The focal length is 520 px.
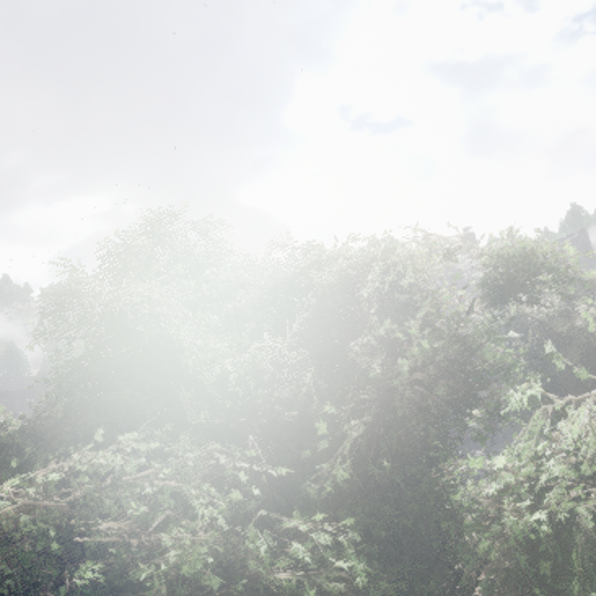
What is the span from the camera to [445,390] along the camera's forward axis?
338 centimetres

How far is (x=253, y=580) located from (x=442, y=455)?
1770 mm

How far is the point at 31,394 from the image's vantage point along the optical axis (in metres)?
54.3

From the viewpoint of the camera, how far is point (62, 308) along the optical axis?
4615 millimetres

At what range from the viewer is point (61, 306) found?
14.7 ft

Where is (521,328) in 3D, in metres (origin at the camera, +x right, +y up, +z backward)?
(7.09, -0.83, -17.17)

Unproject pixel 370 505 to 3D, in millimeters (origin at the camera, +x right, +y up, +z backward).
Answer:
(474, -1345, -3780)

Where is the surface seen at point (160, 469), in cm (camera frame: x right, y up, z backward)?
(-63, -76, -252)

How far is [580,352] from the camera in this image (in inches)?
583

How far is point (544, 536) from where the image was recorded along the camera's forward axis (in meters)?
2.29

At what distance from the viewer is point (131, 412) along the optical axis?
435cm

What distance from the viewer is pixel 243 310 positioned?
7.23m

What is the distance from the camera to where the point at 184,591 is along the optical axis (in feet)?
8.77

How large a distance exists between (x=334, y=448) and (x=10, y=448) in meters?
2.67

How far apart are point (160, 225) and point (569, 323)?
40.2 ft
